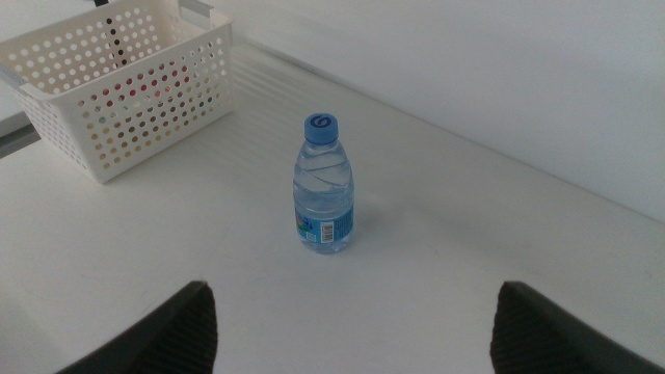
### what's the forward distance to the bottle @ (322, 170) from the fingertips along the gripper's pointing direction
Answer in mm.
Counting only the direction the gripper points, the bottle @ (322, 170) is ahead of the jaw tips by 318 mm.

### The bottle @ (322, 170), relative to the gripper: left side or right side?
Measured against the claw, the bottle @ (322, 170) lies left.

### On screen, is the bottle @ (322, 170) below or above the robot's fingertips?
In the photo, the bottle @ (322, 170) is above the robot's fingertips.

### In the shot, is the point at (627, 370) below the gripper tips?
Yes.

